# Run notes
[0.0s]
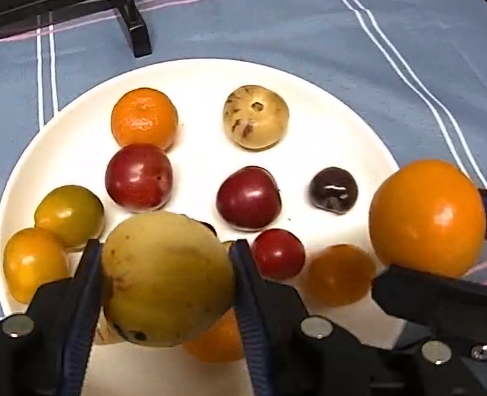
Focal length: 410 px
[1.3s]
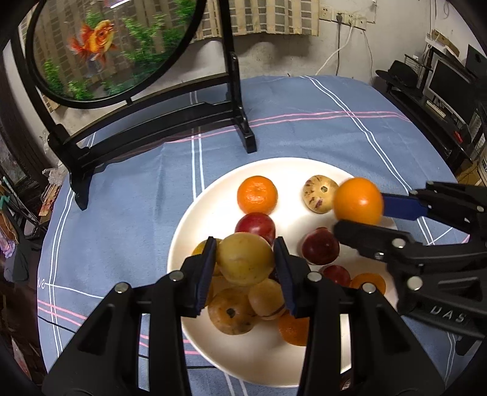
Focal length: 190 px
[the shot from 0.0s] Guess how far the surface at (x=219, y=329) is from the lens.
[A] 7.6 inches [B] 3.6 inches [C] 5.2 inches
A
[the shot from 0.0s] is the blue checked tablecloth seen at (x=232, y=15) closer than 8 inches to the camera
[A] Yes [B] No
B
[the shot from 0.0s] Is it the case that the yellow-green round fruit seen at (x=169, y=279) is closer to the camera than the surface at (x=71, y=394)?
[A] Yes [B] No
B
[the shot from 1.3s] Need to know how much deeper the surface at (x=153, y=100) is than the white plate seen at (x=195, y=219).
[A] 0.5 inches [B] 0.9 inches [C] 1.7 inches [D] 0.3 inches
C
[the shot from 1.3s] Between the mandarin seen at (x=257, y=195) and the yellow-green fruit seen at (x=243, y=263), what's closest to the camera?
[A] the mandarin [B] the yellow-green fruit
B
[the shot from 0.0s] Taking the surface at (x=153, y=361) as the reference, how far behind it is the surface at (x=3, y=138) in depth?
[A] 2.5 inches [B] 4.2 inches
A
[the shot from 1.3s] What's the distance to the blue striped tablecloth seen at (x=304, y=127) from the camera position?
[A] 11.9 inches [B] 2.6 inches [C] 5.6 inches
A
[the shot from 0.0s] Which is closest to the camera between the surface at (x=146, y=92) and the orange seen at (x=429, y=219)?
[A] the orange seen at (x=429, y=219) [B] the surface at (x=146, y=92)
A
